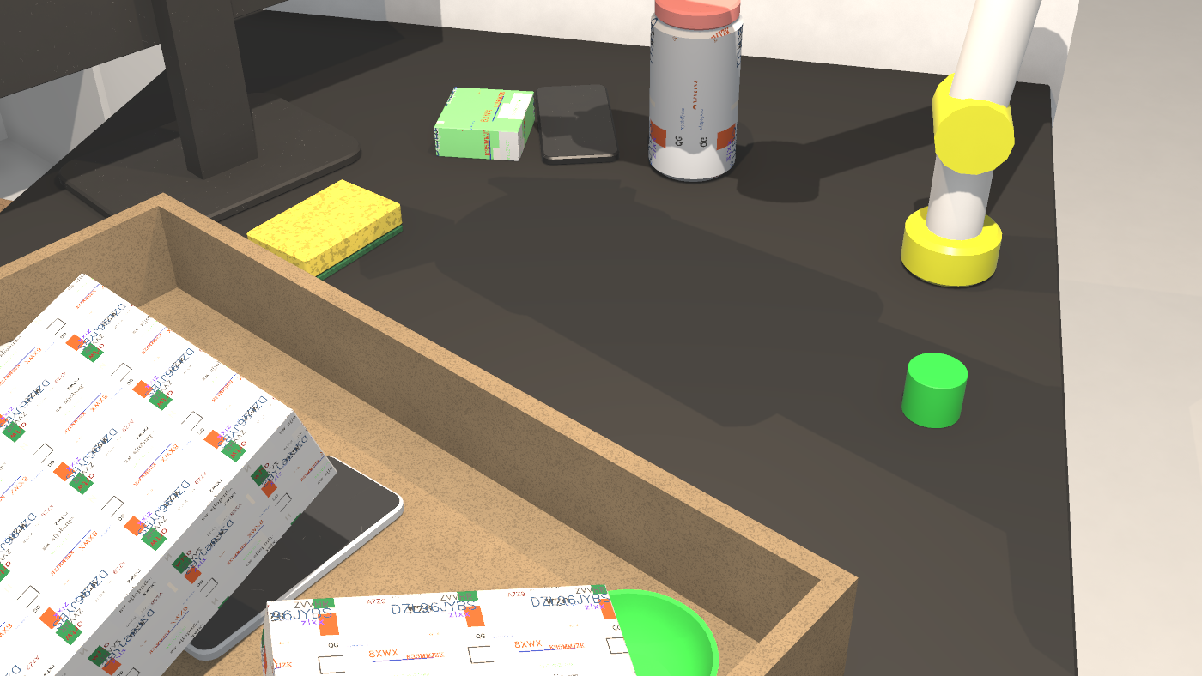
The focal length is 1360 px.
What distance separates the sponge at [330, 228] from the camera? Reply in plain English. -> The range from the camera to the sponge at [330, 228] is 41.6 inches.
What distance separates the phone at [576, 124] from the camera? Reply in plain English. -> The range from the camera to the phone at [576, 124] is 48.5 inches.
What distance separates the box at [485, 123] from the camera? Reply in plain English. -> The range from the camera to the box at [485, 123] is 46.8 inches.
